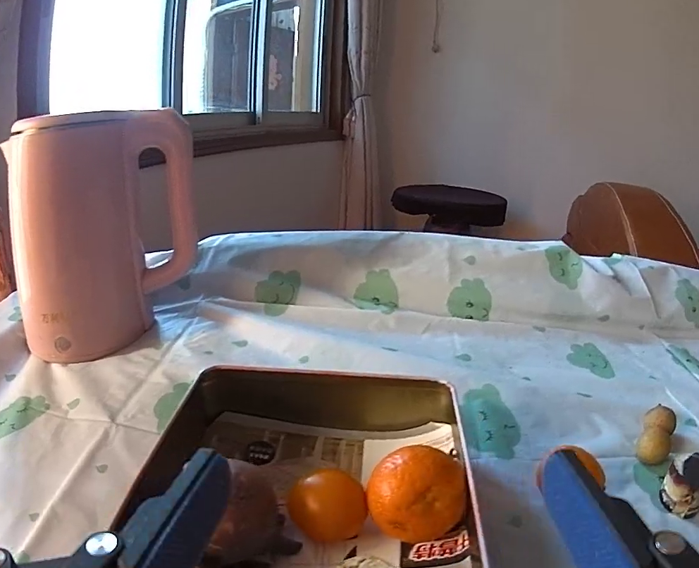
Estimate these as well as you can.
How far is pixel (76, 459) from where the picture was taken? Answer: about 21.8 cm
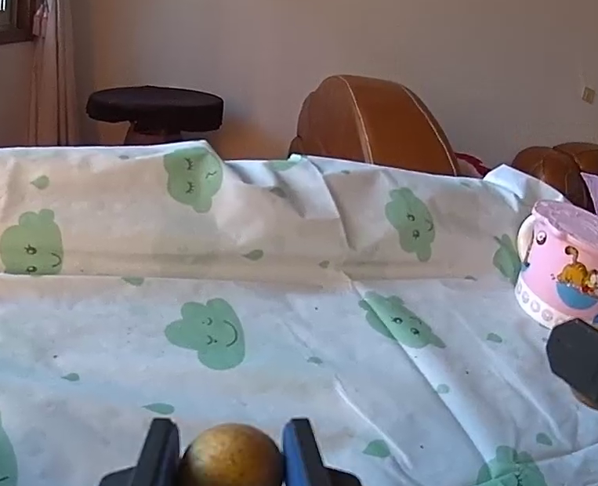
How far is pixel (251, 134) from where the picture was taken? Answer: about 242.7 cm
